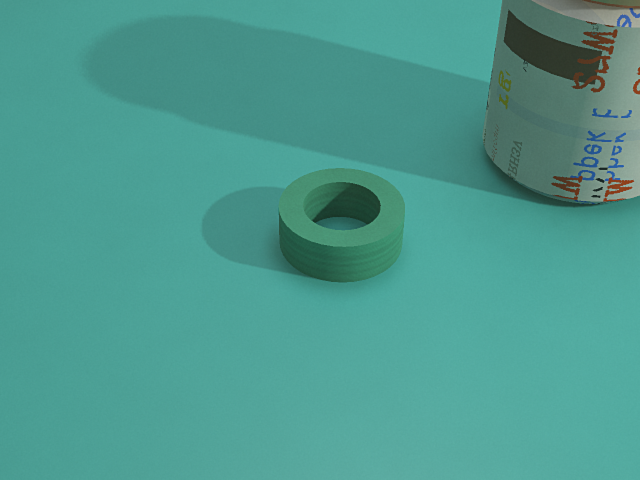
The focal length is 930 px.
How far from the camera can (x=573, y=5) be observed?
0.36 metres

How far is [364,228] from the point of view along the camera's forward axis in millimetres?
371

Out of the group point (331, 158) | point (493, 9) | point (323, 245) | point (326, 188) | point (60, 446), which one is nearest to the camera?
point (60, 446)

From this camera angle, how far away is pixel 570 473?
30.6 centimetres

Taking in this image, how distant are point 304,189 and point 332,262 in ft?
0.13

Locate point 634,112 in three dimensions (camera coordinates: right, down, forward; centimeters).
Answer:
(12.8, -5.2, 37.7)

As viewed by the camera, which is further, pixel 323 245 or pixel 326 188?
pixel 326 188

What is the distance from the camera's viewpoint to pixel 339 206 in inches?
15.85

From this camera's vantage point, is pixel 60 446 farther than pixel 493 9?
No

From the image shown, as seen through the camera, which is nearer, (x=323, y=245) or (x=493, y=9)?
(x=323, y=245)

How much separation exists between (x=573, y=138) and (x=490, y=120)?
0.155 ft

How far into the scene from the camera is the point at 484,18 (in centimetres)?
54.9

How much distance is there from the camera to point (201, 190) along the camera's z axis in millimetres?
420

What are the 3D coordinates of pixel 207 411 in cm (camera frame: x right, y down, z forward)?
(-3.9, 6.0, 32.4)

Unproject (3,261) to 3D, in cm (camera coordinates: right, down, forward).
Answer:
(-13.0, 0.9, 38.2)

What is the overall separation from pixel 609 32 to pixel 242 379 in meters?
0.19

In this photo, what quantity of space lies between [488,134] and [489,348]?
0.400ft

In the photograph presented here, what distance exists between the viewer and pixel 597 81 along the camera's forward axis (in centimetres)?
36.9

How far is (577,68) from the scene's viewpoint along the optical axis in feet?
1.21

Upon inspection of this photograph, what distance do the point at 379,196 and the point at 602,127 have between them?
96 millimetres

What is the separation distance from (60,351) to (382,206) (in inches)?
5.47

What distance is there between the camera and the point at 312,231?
14.53 inches

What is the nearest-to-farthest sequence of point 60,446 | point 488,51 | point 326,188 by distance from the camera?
1. point 60,446
2. point 326,188
3. point 488,51
